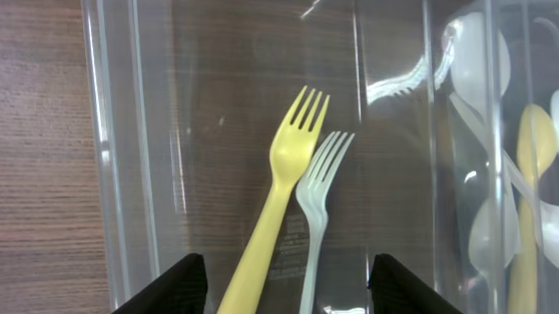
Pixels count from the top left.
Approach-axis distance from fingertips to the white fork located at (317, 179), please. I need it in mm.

104 millimetres

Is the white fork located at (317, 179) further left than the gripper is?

no

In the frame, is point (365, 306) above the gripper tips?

no

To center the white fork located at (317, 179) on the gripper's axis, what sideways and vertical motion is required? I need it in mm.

16 millimetres to the right and 30 millimetres down

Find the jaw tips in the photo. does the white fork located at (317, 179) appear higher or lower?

higher

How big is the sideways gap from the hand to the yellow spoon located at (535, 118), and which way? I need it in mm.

174 millimetres to the right

